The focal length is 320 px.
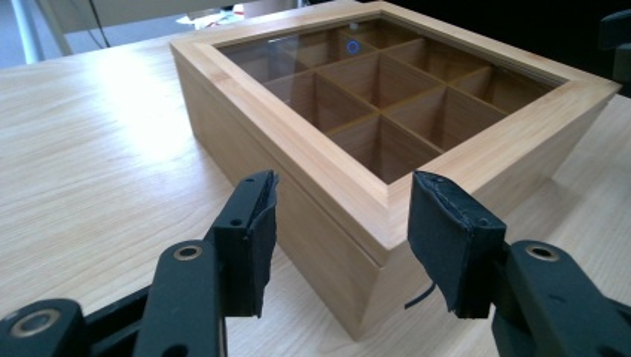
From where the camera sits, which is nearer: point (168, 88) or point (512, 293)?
point (512, 293)

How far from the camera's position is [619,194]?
0.873 feet

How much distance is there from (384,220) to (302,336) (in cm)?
9.1

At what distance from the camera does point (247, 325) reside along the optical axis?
0.179m

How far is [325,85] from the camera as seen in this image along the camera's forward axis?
0.786ft

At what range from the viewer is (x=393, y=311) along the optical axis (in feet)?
0.610

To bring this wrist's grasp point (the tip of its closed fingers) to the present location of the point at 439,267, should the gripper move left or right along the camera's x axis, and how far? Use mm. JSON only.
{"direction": "right", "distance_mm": 22}

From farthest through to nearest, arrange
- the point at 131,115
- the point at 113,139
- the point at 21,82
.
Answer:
the point at 21,82 > the point at 131,115 > the point at 113,139

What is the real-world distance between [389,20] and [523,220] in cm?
23.3

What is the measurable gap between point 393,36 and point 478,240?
12.40 inches

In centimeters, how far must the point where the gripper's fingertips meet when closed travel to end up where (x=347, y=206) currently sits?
2.0

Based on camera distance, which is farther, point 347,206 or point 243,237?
point 347,206

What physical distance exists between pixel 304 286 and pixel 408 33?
0.265m

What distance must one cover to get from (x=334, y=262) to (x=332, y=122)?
124 mm

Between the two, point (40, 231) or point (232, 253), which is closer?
point (232, 253)

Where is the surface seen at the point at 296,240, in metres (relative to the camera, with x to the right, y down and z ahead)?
(-0.011, 0.035, 0.186)

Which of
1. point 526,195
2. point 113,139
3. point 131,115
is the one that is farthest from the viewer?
point 131,115

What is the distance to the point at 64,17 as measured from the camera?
124.9cm

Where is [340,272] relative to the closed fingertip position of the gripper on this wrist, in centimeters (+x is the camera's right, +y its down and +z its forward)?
(0.2, 3.8, 4.3)

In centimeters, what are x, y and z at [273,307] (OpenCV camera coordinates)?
(-2.5, 7.4, 18.7)

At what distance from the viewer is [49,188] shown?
24.6 centimetres

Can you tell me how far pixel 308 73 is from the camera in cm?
24.0

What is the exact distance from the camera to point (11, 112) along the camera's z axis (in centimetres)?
31.5

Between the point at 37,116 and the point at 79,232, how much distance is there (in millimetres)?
174

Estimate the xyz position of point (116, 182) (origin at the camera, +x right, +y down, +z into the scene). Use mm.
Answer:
(-156, 3, 253)

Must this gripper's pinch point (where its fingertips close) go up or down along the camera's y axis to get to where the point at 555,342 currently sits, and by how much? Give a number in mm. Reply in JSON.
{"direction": "down", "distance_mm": 17}

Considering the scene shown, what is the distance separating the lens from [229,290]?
0.074 m
